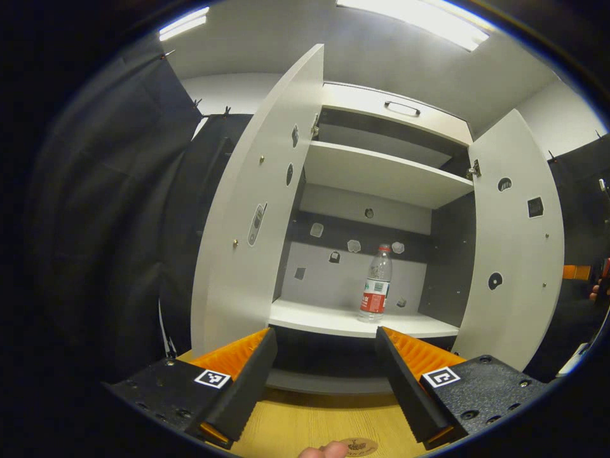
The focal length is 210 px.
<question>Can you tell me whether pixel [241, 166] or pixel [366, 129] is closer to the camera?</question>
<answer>Pixel [241, 166].</answer>
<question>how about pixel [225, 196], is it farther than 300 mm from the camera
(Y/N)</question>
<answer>N.</answer>
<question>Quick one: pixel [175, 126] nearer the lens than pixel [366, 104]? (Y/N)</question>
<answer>N.</answer>
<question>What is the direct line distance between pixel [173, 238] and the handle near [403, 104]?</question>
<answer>1024 mm.</answer>
